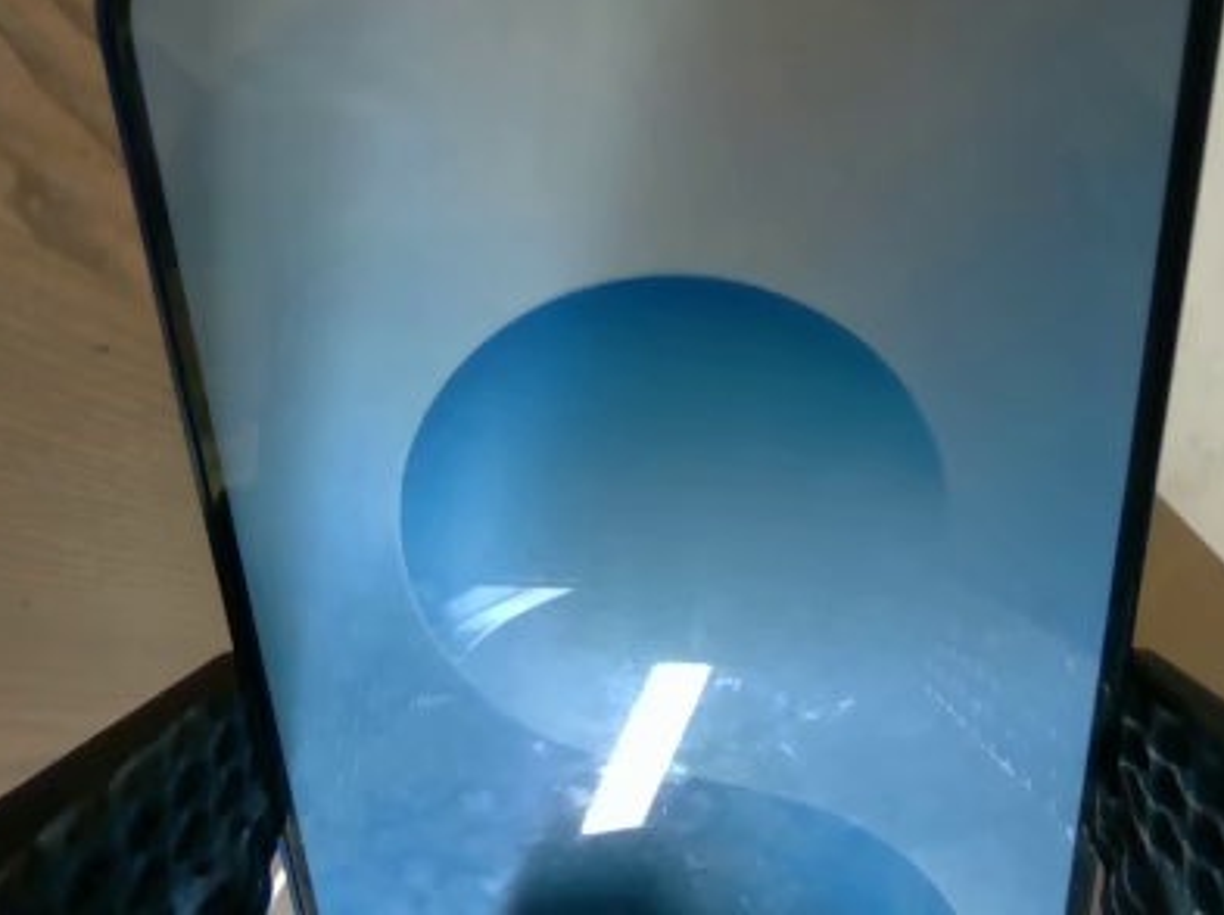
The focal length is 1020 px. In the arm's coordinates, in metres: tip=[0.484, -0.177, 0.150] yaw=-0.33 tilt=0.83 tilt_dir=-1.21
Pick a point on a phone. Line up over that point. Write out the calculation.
Phone: at (668, 157)
Spot straight below the gripper: (655, 713)
Offset right in the picture ≈ 0.018 m
Offset up in the picture ≈ 0.042 m
Picture right, in the arm's axes = (cos(yaw), sin(yaw)) = (cos(-0.33), sin(-0.33)) = (0.946, -0.324)
Picture up, in the arm's axes = (-sin(yaw), cos(yaw)) = (0.324, 0.946)
Move = offset right × picture right + offset up × picture up = 0.018 × (0.946, -0.324) + 0.042 × (0.324, 0.946) = (0.031, 0.034) m
New position = tip + move = (0.484, -0.177) + (0.031, 0.034) = (0.515, -0.143) m
Length of the move = √(0.031² + 0.034²) = 0.046 m
Already lined up (within 0.02 m)? 0.046 ≥ 0.02, so no
